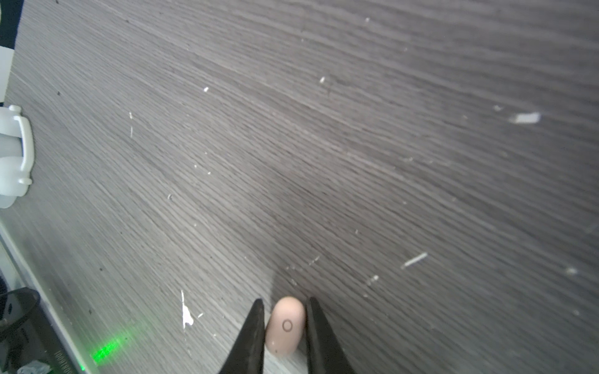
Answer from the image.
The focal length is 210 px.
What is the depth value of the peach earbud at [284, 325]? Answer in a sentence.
From where the picture was taken, the peach earbud at [284, 325] is about 84 mm away.

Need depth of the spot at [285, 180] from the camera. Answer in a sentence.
Looking through the camera, the spot at [285, 180] is about 103 mm away.

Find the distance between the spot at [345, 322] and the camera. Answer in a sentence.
The camera is separated from the spot at [345, 322] by 92 mm.

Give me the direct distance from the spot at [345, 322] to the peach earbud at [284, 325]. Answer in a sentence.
The direct distance between the spot at [345, 322] and the peach earbud at [284, 325] works out to 28 mm.

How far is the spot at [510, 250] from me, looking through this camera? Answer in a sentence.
The distance from the camera to the spot at [510, 250] comes out to 71 mm.

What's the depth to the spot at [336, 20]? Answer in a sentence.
The range from the camera to the spot at [336, 20] is 93 mm.

